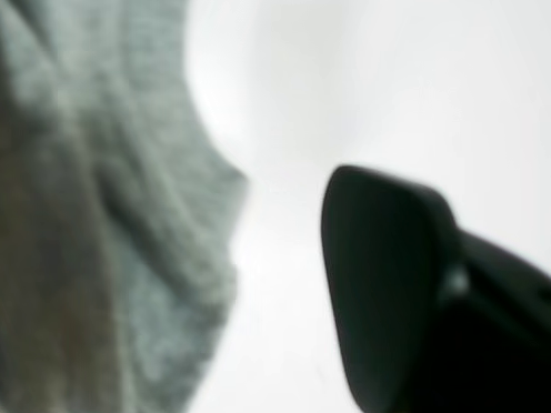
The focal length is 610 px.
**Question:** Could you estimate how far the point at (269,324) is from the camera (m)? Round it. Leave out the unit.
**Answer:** 0.21

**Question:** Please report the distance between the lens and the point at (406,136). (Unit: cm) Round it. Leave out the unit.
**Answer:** 22

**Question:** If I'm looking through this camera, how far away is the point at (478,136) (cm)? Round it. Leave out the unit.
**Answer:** 24

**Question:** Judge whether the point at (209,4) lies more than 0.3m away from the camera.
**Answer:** No.

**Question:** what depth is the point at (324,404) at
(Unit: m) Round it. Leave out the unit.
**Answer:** 0.23

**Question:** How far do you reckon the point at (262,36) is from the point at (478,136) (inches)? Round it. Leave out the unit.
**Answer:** 4

